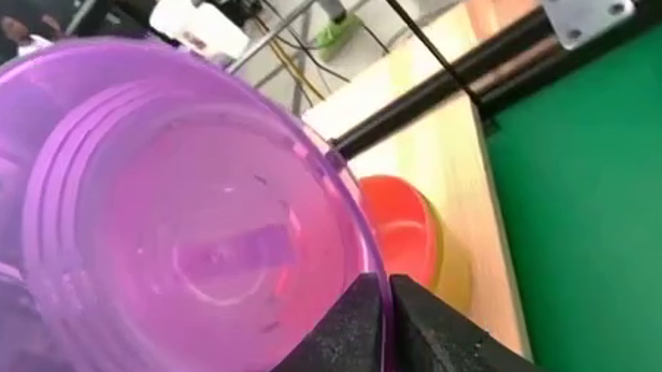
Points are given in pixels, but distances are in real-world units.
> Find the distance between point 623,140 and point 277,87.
About 271.4 cm.
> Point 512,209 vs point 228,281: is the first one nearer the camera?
No.
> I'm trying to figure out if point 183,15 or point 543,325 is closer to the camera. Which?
Point 543,325.
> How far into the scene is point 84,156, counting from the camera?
About 14.2 cm.
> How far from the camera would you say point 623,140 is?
About 30.3 cm.
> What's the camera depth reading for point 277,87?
About 290.9 cm.
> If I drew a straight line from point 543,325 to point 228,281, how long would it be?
About 21.4 cm.
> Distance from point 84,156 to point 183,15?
About 364.4 cm.
